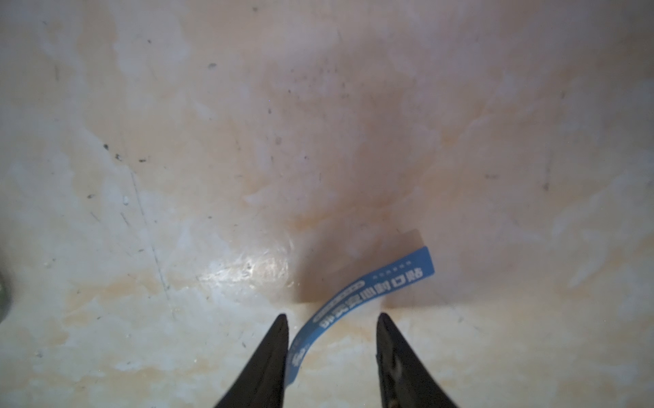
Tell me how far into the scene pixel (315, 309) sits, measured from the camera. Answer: 113 mm
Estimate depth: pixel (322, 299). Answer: 111 mm
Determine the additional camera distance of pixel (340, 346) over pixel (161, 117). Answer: 29 mm
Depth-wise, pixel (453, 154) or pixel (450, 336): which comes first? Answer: pixel (453, 154)
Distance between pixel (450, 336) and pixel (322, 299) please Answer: 68 mm
